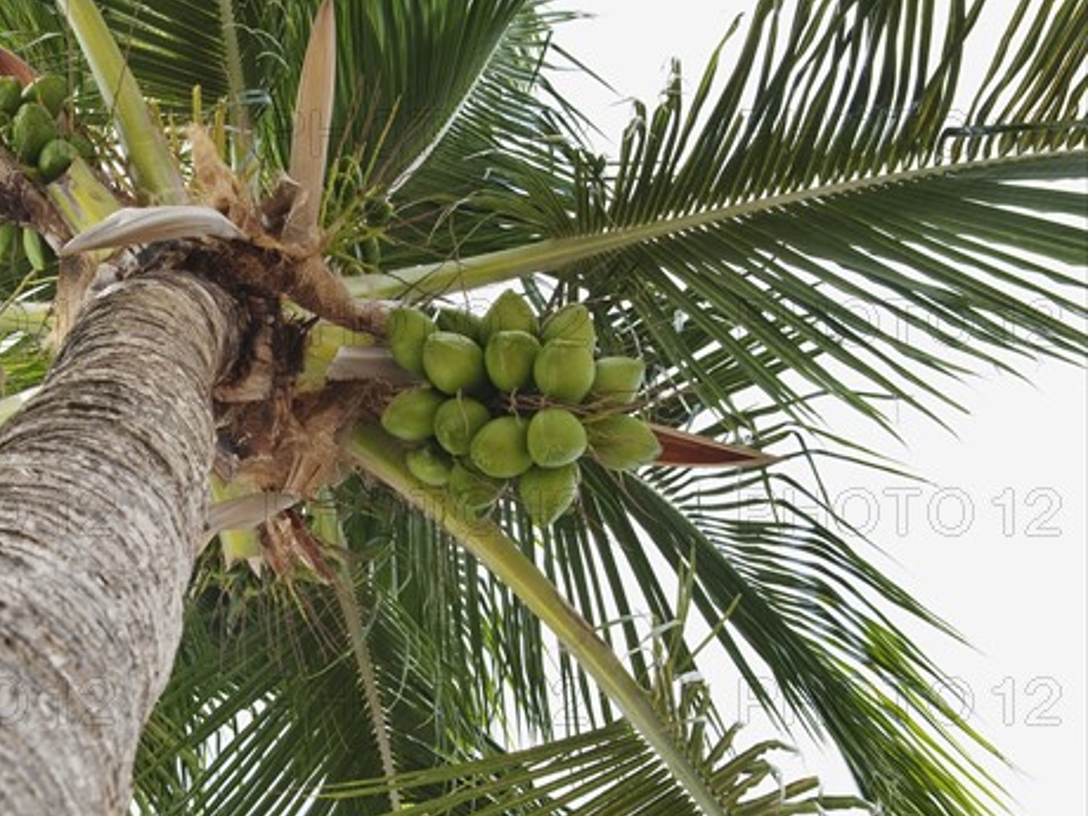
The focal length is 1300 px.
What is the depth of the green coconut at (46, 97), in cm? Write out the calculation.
Edges: (22, 95), (69, 95)
True size ~ 9.2 cm
Size in the image = 69 - 22 = 47 px
Depth = focal length * true size / size in the image = 1300 * 9.2 / 47 = 254.5 cm
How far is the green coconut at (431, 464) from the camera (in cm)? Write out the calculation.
Edges: (406, 466), (452, 466)
True size ~ 8.6 cm
Size in the image = 452 - 406 = 46 px
Depth = focal length * true size / size in the image = 1300 * 8.6 / 46 = 243.0 cm
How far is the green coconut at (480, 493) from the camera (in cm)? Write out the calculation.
Edges: (448, 478), (497, 505)
True size ~ 10.5 cm
Size in the image = sqrt((497 - 448)**2 + (505 - 478)**2) = 56 px
Depth = focal length * true size / size in the image = 1300 * 10.5 / 56 = 243.8 cm
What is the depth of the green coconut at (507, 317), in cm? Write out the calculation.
Edges: (482, 319), (537, 319)
True size ~ 10.2 cm
Size in the image = 537 - 482 = 55 px
Depth = focal length * true size / size in the image = 1300 * 10.2 / 55 = 241.1 cm
